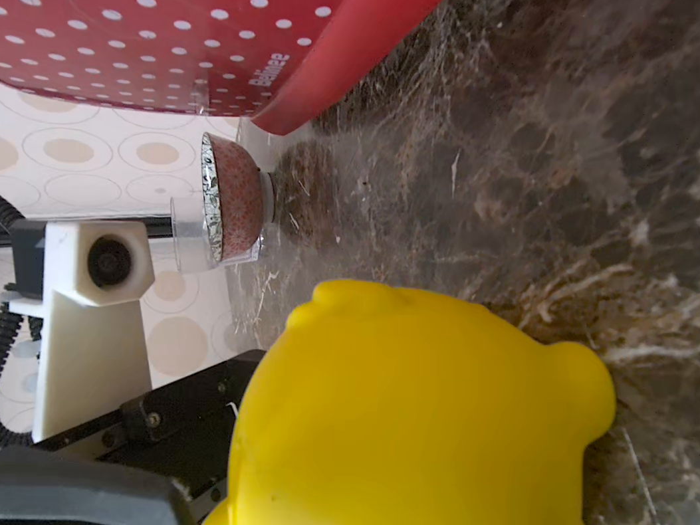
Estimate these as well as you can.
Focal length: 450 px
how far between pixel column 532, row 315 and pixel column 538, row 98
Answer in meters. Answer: The direct distance between pixel column 532, row 315 and pixel column 538, row 98 works out to 0.065 m.
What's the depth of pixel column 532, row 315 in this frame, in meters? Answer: Looking through the camera, pixel column 532, row 315 is about 0.148 m away.
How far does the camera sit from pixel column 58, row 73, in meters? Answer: The z-distance from the camera to pixel column 58, row 73 is 0.231 m.
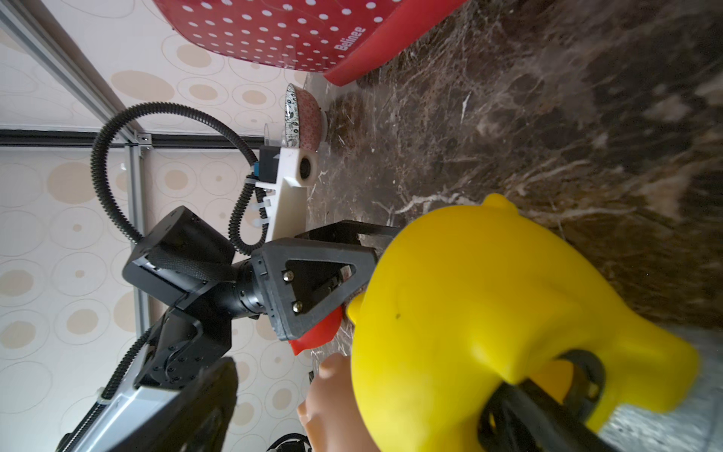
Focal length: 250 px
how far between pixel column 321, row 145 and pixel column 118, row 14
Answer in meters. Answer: The direct distance between pixel column 321, row 145 and pixel column 118, row 14 works out to 0.362 m.
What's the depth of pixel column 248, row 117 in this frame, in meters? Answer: Looking through the camera, pixel column 248, row 117 is about 0.730 m away.
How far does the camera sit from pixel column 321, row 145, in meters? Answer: The z-distance from the camera to pixel column 321, row 145 is 0.480 m.
